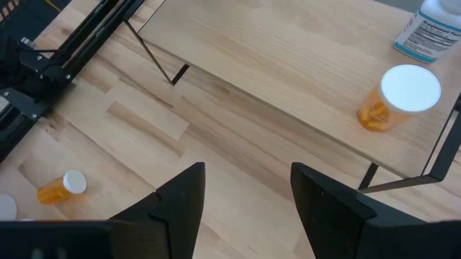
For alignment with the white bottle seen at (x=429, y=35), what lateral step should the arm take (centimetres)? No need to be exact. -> 20 centimetres to the right.
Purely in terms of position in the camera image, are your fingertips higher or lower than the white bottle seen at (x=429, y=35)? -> Lower.
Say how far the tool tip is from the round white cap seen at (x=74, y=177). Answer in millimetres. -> 439 millimetres.
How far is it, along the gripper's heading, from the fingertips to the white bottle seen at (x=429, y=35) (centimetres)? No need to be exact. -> 17 centimetres.
